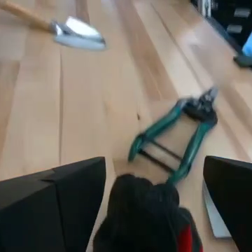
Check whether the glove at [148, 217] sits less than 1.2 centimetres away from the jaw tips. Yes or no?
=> No
